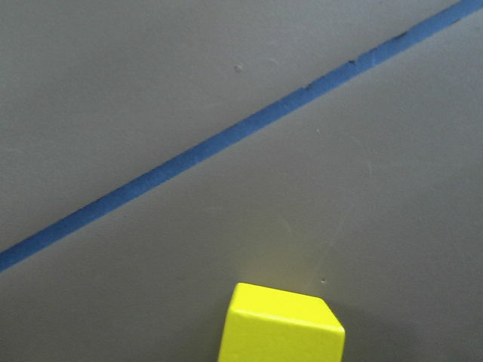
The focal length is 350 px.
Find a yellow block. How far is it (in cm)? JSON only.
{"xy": [272, 324], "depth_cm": 14.7}
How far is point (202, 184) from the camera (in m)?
0.198
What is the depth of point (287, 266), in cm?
19.4
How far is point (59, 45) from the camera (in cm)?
20.6
